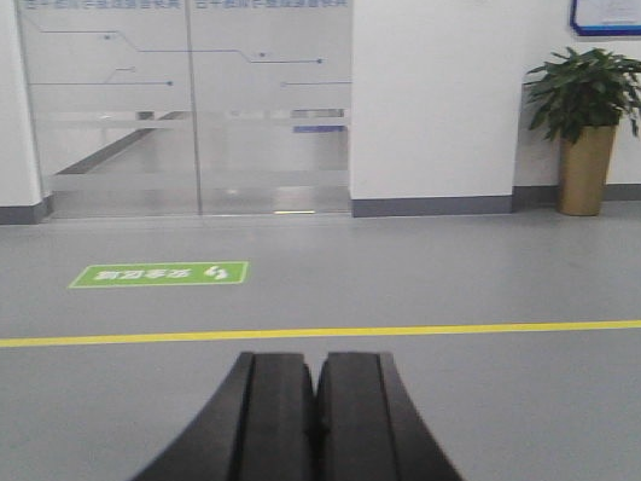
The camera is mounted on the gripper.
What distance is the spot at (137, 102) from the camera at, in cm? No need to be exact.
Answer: Roughly 324 cm from the viewpoint.
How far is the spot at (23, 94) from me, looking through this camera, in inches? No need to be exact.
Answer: Its depth is about 124 in.
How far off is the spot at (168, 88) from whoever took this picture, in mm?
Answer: Estimated at 3225 mm.
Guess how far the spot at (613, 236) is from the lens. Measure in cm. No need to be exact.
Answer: It's roughly 306 cm from the lens.
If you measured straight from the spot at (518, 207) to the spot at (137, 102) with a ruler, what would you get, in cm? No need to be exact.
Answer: approx 228 cm
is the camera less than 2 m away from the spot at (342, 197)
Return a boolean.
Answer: false
